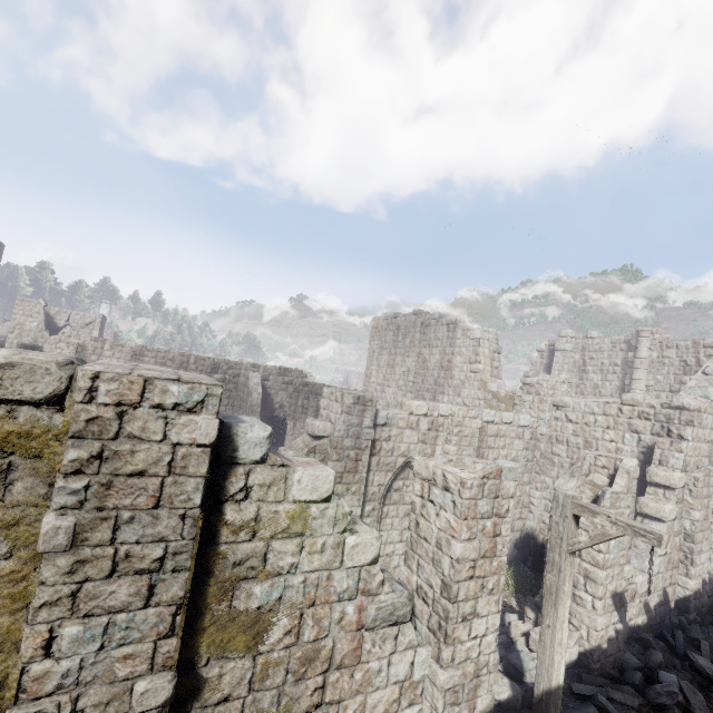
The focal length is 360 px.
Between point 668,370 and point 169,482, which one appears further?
point 668,370

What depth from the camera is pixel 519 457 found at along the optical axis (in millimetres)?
14852

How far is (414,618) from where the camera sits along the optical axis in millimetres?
6367

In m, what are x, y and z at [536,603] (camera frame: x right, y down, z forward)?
(4.73, 6.49, 9.38)

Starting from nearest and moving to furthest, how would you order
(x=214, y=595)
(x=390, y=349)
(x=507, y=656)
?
(x=214, y=595) < (x=507, y=656) < (x=390, y=349)

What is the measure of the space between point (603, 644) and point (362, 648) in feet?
21.2

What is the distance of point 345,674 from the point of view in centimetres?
516

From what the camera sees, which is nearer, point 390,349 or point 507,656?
point 507,656

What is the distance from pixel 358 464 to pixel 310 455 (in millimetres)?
1480

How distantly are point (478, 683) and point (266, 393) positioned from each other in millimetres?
19868

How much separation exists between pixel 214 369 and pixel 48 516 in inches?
945

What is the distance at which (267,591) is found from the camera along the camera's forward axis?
4574 mm

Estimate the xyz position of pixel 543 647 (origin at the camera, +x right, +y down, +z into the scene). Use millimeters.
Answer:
(2991, 4670, 5715)

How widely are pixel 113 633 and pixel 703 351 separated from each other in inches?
1008

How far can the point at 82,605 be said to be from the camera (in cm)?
336

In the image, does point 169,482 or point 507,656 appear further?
point 507,656

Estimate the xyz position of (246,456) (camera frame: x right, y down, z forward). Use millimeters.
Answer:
(-1354, 1230, 4398)

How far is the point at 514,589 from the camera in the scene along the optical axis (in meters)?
11.8

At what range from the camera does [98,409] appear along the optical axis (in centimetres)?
341

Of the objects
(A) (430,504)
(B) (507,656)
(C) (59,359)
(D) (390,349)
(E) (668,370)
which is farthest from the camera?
(D) (390,349)

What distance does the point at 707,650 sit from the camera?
31.1ft

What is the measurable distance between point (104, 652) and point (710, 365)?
60.7 feet

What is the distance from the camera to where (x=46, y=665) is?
3232 mm
